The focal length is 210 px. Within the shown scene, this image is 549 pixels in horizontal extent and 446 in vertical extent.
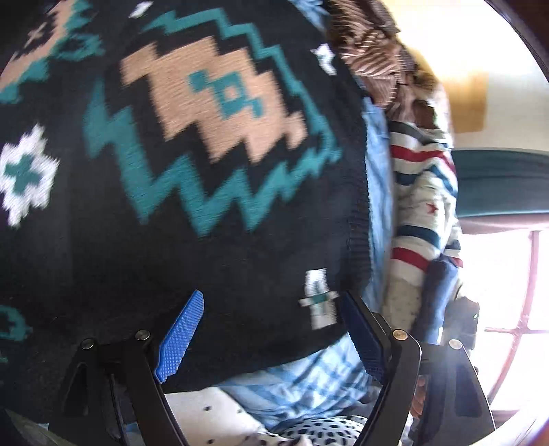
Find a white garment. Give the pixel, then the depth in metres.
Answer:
(422,191), 0.435 metres

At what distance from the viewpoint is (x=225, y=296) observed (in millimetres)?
147

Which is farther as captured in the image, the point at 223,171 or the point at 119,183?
the point at 223,171

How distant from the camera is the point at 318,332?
8.11 inches

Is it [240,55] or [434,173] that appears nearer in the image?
[240,55]

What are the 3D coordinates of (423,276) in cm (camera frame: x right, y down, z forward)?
(33.9, 10.2, 37.9)

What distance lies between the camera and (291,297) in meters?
0.19

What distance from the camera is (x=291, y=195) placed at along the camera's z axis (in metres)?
0.20

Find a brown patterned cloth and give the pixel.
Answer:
(373, 47)

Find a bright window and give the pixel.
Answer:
(515, 292)

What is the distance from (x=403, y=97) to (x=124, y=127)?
0.61m

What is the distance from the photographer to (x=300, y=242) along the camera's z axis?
0.20 m

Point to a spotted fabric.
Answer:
(318,432)

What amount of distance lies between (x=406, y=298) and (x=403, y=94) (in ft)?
1.73

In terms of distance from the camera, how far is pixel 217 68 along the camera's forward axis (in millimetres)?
132

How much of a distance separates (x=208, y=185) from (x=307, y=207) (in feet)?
0.35

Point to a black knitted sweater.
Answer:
(192,191)

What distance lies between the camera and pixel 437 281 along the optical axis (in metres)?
0.34

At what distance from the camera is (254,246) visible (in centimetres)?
16.7

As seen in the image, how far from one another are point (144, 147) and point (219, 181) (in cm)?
6.0

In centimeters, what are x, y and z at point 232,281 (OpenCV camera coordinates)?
(-3.0, 3.7, 15.2)

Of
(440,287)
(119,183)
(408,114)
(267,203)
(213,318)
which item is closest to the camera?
(119,183)
